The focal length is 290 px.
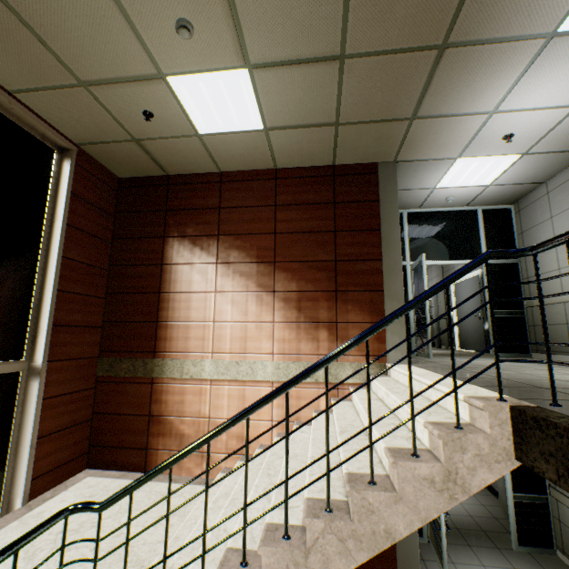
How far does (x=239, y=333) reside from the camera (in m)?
4.74

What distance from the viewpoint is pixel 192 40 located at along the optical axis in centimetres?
293

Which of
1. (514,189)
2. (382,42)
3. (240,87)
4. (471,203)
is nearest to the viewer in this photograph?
(382,42)

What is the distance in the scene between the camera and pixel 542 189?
564cm

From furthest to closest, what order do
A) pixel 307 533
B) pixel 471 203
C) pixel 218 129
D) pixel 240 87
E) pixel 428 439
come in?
pixel 471 203, pixel 218 129, pixel 240 87, pixel 428 439, pixel 307 533

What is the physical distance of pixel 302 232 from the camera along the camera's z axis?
491 centimetres

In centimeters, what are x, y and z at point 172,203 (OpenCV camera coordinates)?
(-203, -146, 530)

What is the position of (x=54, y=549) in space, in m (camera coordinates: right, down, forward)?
(-2.32, 2.67, 2.91)

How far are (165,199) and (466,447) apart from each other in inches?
216

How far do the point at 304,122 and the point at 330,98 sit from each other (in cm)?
52

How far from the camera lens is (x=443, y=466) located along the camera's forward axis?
173 centimetres

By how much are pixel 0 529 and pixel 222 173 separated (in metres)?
5.53

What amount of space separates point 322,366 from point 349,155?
154 inches

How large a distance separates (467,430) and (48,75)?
5.26 meters

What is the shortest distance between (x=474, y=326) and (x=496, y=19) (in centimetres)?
729

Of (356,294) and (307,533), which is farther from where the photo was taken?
(356,294)

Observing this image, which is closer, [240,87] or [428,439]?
[428,439]

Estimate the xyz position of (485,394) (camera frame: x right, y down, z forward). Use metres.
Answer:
(1.41, 0.77, 2.04)

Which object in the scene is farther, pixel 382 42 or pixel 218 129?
pixel 218 129

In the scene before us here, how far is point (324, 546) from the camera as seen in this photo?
5.67ft

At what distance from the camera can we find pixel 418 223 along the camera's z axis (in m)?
6.69

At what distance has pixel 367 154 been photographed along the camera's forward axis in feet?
15.5

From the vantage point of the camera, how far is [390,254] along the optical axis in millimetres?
4638
